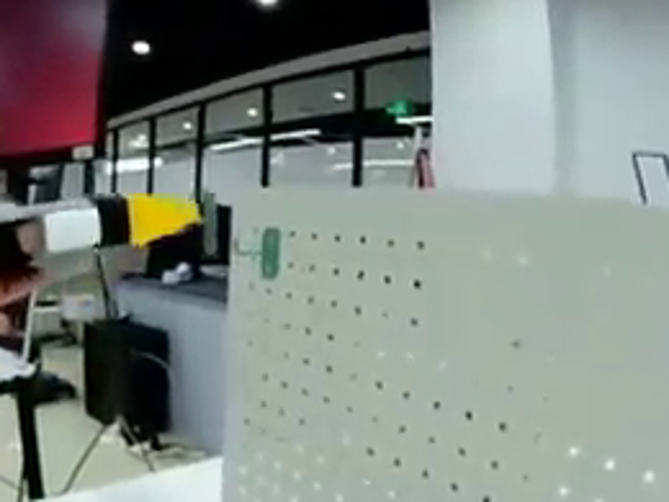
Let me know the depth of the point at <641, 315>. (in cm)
Estimated at 26.1 centimetres.
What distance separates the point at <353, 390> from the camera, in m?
Roughly 0.405 metres from the viewpoint.
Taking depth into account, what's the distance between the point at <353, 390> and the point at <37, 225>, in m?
Estimated: 0.259 metres.
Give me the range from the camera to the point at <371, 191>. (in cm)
39.4 centimetres or so.
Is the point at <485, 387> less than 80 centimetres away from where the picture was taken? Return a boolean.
true
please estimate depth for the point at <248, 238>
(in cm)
Roughly 49.7 centimetres.
